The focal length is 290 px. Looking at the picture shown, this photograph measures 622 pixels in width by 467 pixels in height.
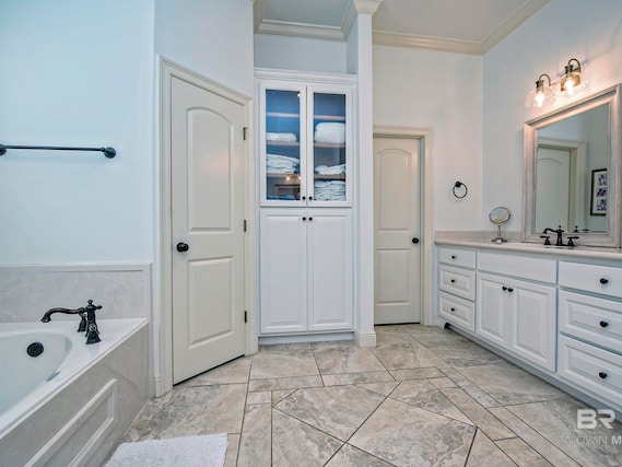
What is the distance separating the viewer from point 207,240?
1993 mm

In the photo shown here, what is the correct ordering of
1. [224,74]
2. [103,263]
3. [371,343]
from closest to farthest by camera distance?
[103,263] → [224,74] → [371,343]

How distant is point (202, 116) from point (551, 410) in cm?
269

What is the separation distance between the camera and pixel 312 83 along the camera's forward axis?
8.07 feet

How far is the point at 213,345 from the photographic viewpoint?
6.71 feet

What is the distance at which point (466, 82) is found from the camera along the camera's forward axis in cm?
299

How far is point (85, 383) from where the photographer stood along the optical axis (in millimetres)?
1167

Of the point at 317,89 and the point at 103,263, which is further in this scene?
the point at 317,89

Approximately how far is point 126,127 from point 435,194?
265 cm

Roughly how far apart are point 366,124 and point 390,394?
6.47 ft

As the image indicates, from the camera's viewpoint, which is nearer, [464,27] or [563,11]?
[563,11]

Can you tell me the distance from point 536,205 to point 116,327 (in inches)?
124

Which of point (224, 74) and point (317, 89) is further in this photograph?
point (317, 89)

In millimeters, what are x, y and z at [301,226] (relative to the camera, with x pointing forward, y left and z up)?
(2464, 81, 55)

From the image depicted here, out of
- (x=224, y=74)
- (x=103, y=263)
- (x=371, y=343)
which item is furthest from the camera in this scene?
(x=371, y=343)

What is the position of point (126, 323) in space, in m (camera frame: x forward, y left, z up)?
(1.67, 1.04, -0.51)

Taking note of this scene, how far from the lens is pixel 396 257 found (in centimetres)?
301

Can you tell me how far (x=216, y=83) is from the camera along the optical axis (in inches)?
79.8

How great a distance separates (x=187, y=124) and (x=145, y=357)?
1425 mm

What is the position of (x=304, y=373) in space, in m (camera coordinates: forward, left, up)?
(2.00, 0.04, -0.95)

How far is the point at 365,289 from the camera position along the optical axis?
2.43m

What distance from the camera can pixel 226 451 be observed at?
4.28 ft

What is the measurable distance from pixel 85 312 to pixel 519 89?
141 inches
